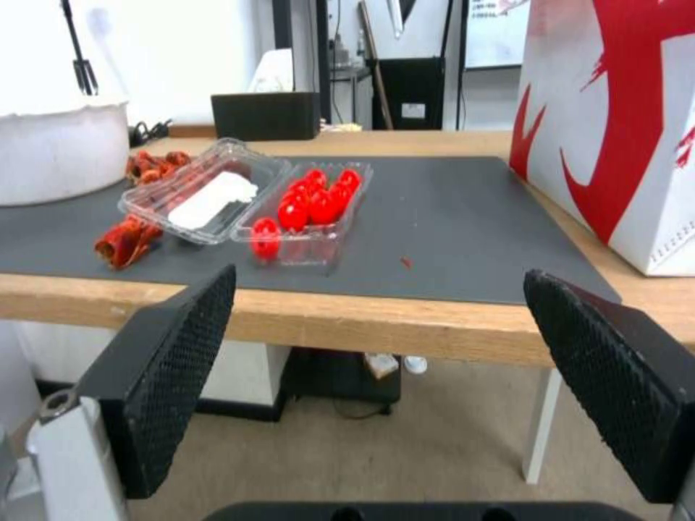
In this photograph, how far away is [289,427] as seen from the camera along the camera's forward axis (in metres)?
1.174

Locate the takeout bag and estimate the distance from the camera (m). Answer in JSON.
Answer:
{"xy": [616, 124], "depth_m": 0.293}

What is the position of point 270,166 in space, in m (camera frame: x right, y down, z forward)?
(-0.104, -0.092, 0.458)

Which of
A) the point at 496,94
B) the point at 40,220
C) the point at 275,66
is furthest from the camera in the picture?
the point at 496,94

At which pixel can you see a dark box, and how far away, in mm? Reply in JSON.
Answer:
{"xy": [264, 116], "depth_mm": 779}

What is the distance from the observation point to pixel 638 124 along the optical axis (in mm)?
272

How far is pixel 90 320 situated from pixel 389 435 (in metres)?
0.989

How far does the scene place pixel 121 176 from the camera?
0.545 metres

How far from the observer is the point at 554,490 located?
0.979 m

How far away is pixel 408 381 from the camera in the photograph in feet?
4.311

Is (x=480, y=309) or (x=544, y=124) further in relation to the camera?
(x=544, y=124)

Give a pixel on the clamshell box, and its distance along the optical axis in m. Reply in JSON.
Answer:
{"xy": [246, 191], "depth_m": 0.406}

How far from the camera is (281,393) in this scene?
4.069 ft

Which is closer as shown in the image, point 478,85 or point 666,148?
point 666,148

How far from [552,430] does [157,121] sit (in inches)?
53.71

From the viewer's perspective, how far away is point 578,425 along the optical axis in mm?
1141

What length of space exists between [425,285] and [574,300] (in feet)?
0.611

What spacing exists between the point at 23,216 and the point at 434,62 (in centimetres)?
255.3

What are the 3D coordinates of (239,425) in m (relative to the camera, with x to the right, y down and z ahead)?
(-0.376, 0.421, 1.189)

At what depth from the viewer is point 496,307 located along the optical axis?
0.252 m
